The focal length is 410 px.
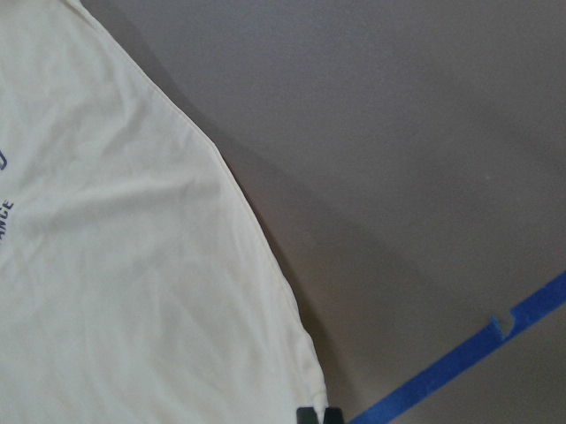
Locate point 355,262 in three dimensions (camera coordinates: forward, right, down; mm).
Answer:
(202, 35, 26)

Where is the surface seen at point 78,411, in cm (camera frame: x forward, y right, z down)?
(24.1, -12.2, 11.9)

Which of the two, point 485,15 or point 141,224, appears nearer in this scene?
point 485,15

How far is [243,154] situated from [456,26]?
12.3cm

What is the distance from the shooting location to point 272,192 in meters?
0.218

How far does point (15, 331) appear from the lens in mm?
258

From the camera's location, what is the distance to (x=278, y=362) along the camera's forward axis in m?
0.196

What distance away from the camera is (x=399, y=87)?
0.201 metres

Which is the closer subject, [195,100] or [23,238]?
[195,100]

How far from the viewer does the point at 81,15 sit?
266 mm

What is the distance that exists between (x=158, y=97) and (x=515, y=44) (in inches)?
7.44

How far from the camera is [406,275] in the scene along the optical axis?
194 mm

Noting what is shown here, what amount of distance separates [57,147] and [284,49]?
0.519 feet

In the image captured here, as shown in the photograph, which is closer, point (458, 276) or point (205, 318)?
point (458, 276)

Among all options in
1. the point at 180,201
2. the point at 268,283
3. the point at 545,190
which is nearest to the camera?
the point at 545,190

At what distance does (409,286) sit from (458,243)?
30mm

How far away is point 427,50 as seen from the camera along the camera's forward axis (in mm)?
198

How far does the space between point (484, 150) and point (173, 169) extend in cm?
16.3

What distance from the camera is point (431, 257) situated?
191 mm

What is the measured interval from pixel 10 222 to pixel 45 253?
3.4cm

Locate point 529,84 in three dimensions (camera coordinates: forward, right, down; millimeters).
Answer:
(184, 110, -57)

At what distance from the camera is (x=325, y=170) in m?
0.210

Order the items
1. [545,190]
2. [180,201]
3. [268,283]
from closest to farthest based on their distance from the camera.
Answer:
1. [545,190]
2. [268,283]
3. [180,201]
